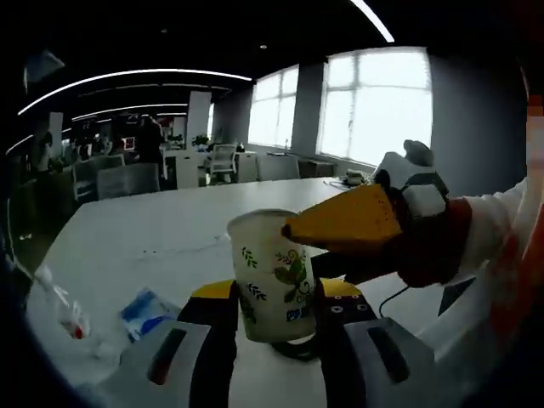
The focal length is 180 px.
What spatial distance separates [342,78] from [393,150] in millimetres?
1367

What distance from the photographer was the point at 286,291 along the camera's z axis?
0.289 feet

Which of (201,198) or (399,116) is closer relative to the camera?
(201,198)

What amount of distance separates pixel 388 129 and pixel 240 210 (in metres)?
2.142

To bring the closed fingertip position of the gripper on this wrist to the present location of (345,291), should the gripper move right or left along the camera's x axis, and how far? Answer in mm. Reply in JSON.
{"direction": "right", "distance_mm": 41}

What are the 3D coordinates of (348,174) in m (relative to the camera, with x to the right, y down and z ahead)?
(0.631, -0.244, 1.505)

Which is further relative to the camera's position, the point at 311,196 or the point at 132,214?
the point at 311,196

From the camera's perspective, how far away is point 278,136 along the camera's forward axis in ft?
11.760

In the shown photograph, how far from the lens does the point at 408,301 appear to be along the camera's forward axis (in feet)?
0.968

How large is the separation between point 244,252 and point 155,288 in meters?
0.348

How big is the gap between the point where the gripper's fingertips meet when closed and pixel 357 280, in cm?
8.1

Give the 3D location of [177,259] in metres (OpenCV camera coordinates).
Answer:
(-0.258, 0.149, 0.396)

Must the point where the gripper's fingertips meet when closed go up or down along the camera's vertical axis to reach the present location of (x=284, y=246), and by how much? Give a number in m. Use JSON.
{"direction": "up", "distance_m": 0.026}

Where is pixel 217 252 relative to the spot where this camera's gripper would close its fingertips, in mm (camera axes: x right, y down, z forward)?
(-159, 86, 329)

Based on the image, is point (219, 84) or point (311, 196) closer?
point (311, 196)

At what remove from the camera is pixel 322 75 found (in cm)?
238.4

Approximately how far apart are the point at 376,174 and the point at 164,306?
394 mm

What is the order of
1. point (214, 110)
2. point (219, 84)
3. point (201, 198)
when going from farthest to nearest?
point (214, 110)
point (219, 84)
point (201, 198)

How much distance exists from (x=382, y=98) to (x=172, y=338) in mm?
2660

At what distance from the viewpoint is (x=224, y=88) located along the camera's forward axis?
4744 millimetres

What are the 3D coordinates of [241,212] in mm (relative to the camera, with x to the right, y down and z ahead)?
(-145, 41, 726)

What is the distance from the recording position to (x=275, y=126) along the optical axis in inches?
141.53

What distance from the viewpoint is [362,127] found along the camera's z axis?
2.138 meters

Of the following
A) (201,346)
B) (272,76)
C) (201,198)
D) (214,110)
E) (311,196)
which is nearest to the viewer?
(201,346)

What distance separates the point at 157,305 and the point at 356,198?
363 millimetres

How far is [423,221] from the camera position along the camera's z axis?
0.068m

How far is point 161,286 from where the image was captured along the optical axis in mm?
302
